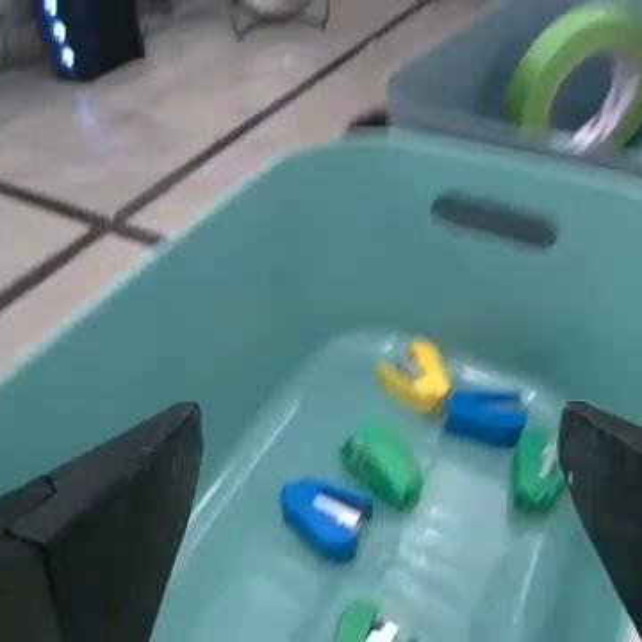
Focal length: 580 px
Q: If a robot mixed up left and right and fetched what it thought was the left one of the green tape roll and the blue stapler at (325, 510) in this image, which would it bring, the blue stapler or the green tape roll?
A: The green tape roll.
Q: Which side edge, right or left, could the green tape roll reach with the shorter sideways trip?
A: Right.
Q: If you rotated this photo by 180 degrees, would the green tape roll be the lower of the two, compared with the blue stapler?
A: Yes.
Q: If the green tape roll were moved to exactly where the blue stapler is, would it look bigger in the photo?
A: Yes.
Q: Suppose another picture is butted against this photo's left edge. Is the teal bin at (528, 257) nearer that shared border than the opposite edge?
A: No.
